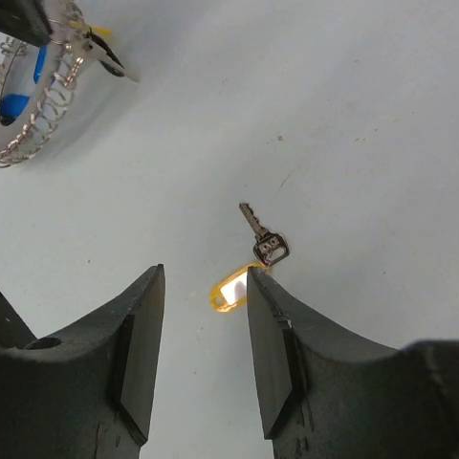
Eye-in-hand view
To be level with the yellow tag at (228, 295), the gripper must still advance 5.5 cm.
Measured left/right from the fingertips, the yellow tag at (228, 295) sits 1.6 cm right.
